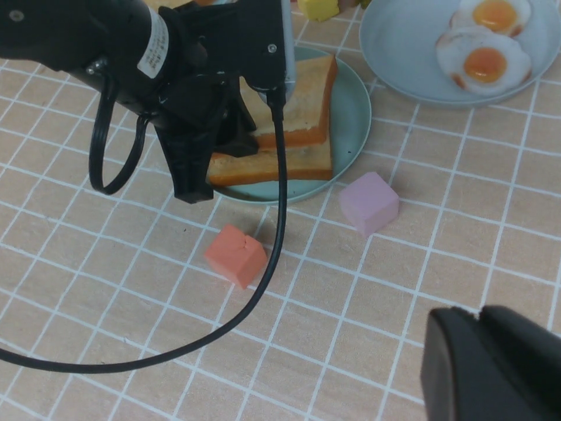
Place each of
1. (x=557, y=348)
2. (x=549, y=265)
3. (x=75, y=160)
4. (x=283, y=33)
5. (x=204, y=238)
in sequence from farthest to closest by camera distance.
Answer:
(x=75, y=160), (x=204, y=238), (x=549, y=265), (x=283, y=33), (x=557, y=348)

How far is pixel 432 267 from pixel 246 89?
0.756 ft

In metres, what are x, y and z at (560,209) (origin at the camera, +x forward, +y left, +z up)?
(0.448, -0.229, 0.001)

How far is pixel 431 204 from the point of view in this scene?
1.534 ft

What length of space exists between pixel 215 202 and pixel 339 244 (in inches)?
4.96

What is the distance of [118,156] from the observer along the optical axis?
0.550 meters

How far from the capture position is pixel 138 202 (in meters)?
0.516

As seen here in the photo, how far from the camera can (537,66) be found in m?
0.514

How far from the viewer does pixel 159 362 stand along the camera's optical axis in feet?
1.403

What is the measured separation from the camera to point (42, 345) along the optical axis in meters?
0.456

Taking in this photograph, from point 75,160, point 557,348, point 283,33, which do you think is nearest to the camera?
point 557,348

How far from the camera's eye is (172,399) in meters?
0.417

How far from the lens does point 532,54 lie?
525mm

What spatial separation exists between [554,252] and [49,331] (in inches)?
16.88

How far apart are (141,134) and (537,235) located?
1.055 ft

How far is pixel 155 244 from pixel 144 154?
0.108 meters

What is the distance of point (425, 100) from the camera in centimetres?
50.6

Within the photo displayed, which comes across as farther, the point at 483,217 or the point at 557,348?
the point at 483,217

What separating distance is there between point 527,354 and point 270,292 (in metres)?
0.364

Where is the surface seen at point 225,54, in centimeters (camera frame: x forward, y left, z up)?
(33.1, 3.4, 9.7)

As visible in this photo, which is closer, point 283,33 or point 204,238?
point 283,33

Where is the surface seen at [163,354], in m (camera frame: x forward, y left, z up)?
(0.429, 0.096, -0.118)

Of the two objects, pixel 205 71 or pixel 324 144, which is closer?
pixel 205 71
